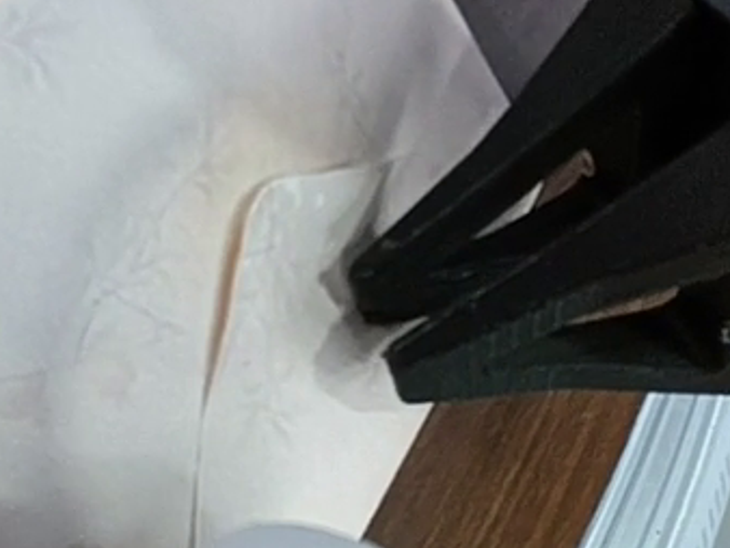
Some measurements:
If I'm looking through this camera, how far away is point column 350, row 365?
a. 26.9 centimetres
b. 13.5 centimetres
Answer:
b.
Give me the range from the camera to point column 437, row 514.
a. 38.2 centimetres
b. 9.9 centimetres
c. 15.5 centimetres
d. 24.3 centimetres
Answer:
c.
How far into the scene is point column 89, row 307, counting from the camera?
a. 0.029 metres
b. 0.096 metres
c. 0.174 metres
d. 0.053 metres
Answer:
b.
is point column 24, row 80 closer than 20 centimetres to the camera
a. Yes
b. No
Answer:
a.
